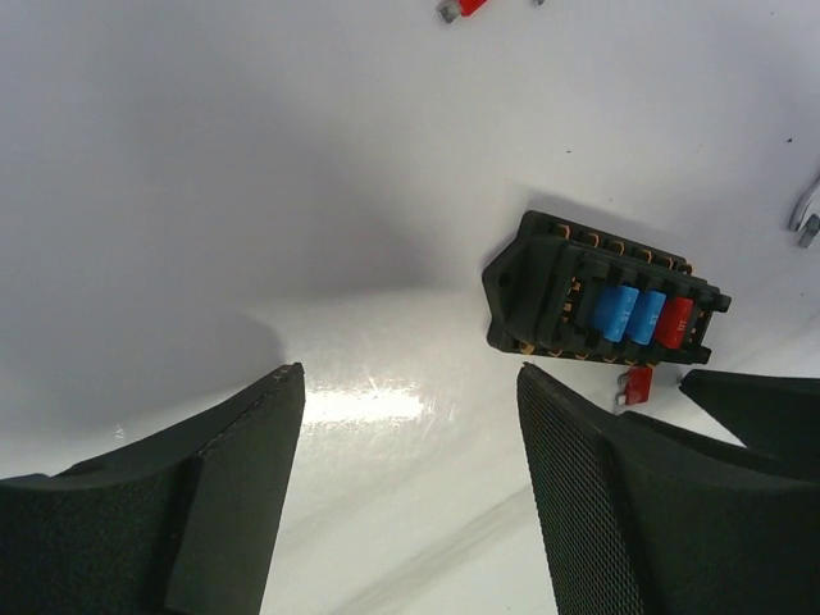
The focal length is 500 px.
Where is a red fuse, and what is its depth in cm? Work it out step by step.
Position in the image: (670, 332)
Opposite edges: (666, 346), (680, 297)
Size in the image = √((680 − 666)² + (346 − 297)²) = 51 px
Physical size ≈ 1.9 cm
Distance = focal length × physical size ÷ size in the image = 500 × 1.9 ÷ 51 = 18.6 cm
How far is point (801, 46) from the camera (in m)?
0.23
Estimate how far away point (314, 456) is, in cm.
17.0
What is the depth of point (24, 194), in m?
0.11
